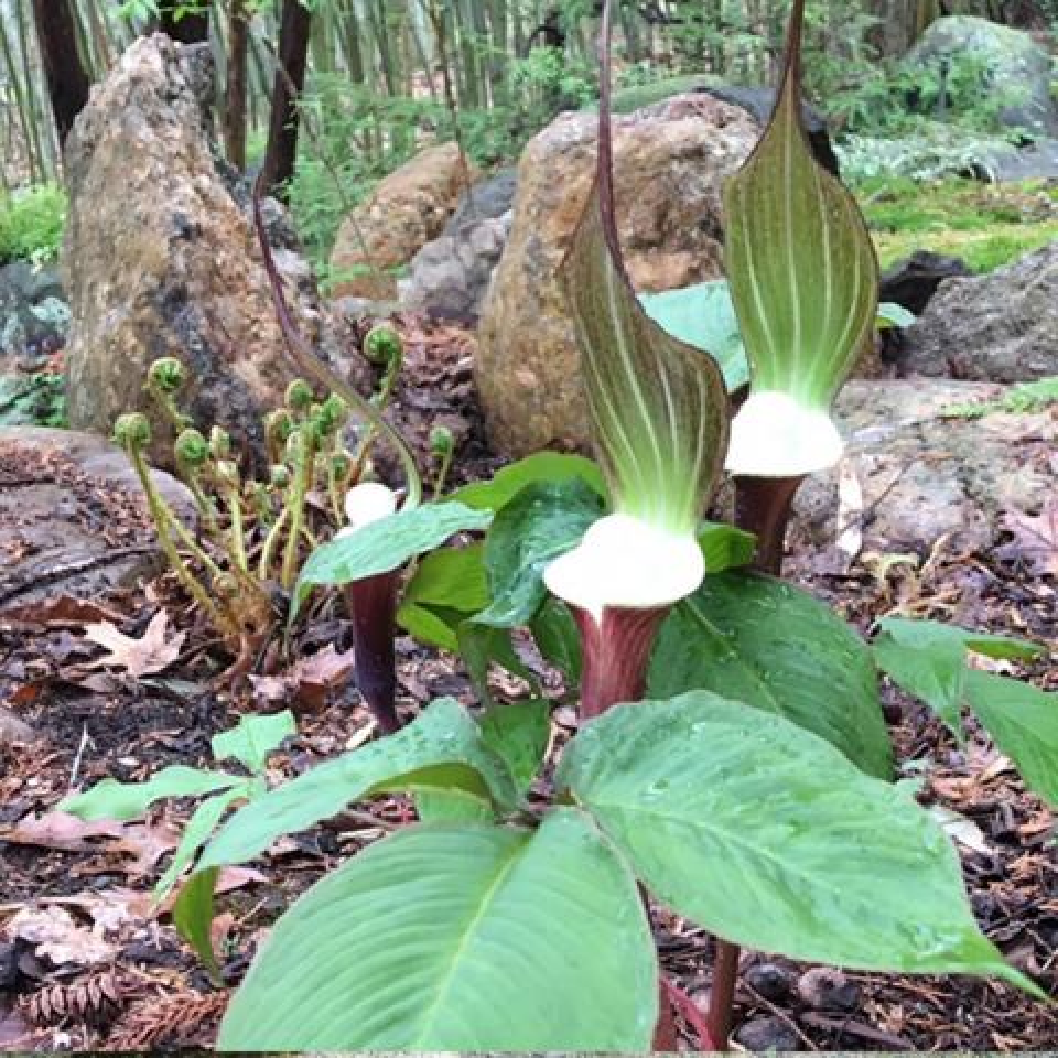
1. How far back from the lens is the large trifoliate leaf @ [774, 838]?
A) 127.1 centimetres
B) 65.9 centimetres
B)
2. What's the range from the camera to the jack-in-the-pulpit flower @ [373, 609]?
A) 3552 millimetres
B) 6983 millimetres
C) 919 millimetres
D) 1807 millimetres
C)
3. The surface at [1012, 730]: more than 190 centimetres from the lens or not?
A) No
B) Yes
A)
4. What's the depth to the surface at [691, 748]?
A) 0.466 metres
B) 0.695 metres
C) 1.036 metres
B)
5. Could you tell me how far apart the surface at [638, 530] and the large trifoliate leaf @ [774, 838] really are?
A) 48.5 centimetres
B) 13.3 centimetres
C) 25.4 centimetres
B)
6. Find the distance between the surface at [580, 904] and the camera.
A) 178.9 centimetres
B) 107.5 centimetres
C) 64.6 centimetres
C)
